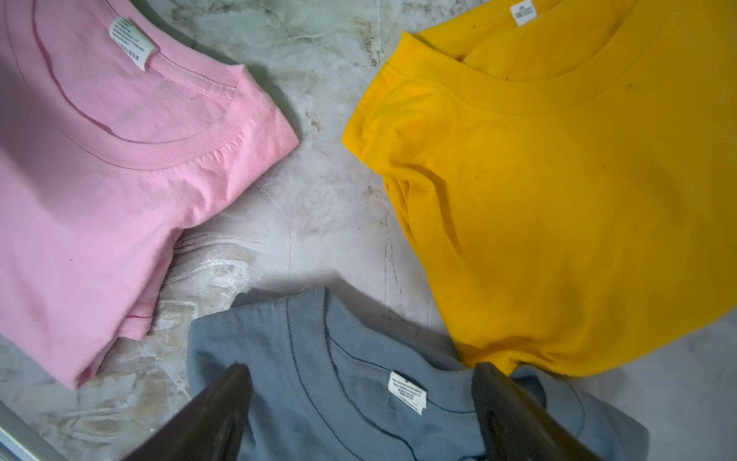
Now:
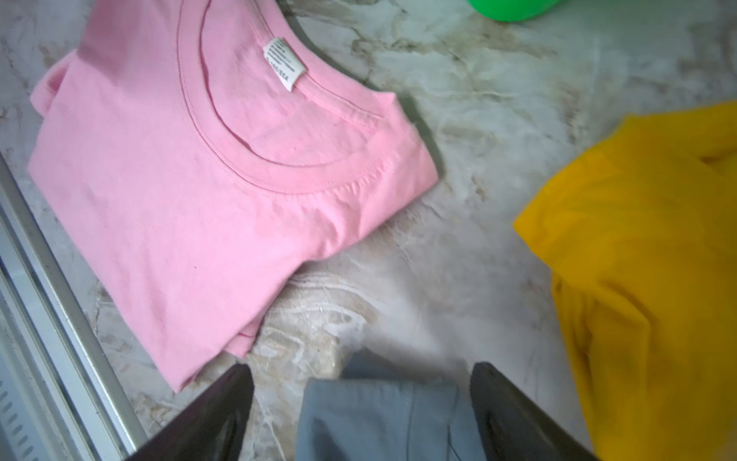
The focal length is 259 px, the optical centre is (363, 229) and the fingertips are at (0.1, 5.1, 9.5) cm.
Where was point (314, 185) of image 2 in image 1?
[178, 158]
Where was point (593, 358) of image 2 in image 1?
[411, 227]
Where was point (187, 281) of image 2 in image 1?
[64, 276]
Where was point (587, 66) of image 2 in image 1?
[371, 0]
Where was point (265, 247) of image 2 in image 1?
[137, 224]
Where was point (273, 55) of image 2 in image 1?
[118, 36]
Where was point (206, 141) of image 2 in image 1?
[61, 130]
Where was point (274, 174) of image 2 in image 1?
[137, 153]
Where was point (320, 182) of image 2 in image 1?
[183, 155]
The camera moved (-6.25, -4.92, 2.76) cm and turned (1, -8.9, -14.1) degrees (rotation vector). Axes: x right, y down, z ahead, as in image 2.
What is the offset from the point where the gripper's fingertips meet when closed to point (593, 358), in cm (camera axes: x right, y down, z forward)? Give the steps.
Same point in image 1: (411, 227)
Lens distortion: small
With the camera's turn undone = (411, 227) rotated by (-1, 8.9, 14.1) degrees = (452, 249)
Shift in x = 452 - 593 = -141 px
Pixels from centre = 452 - 363 = 89 px
Depth = (focal length · move right - pixels from centre · move ahead) / shift = (259 · (-6.25) - 89 · 2.76) / (-141) = (-1618.75 - 245.64) / (-141) = -1864.39 / (-141) = 13.2 cm
Right of the camera ≈ 11.8 cm
Down from the camera ≈ 6.2 cm
Offset = (right, down, depth) - fingertips = (11.8, 6.2, 13.2) - (0.1, 5.1, 9.5) = (11.7, 1.1, 3.7) cm
Between the fingers? no
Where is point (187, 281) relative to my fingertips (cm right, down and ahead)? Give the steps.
Same point in image 1: (64, 276)
Lens distortion: small
With the camera's turn undone = (64, 276) rotated by (-1, 8.9, 14.1) degrees = (141, 214)
Shift in y = 214 - 281 = -67 px
Pixels from centre = 214 - 229 = -15 px
Depth = (focal length · move down - pixels from centre · move ahead) / shift = (259 · (-4.92) - (-15) · 2.76) / (-67) = (-1274.28 - (-41.4)) / (-67) = -1232.88 / (-67) = 18.4 cm
Right of the camera ≈ -12.5 cm
Down from the camera ≈ 3.5 cm
Offset = (right, down, depth) - fingertips = (-12.5, 3.5, 18.4) - (0.1, 5.1, 9.5) = (-12.6, -1.6, 8.9) cm
Between the fingers? no
